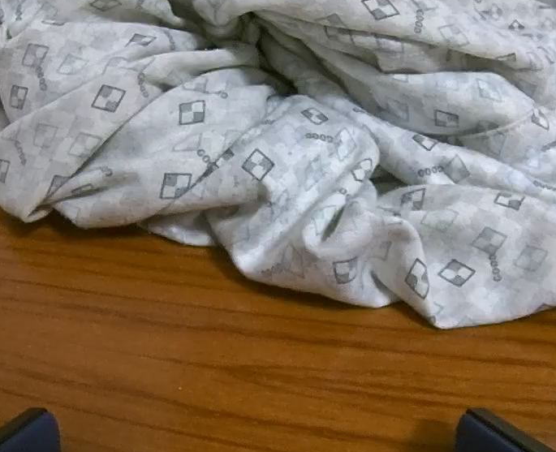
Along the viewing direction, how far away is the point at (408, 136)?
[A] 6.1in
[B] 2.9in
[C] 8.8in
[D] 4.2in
[C] 8.8in

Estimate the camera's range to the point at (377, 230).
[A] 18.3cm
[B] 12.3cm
[A] 18.3cm

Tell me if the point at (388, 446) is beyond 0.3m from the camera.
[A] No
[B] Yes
[A] No

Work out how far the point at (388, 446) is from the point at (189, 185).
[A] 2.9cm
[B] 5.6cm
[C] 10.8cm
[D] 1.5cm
[C] 10.8cm

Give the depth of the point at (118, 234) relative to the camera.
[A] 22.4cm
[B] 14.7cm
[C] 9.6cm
[A] 22.4cm

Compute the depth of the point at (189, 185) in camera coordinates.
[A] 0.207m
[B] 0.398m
[A] 0.207m

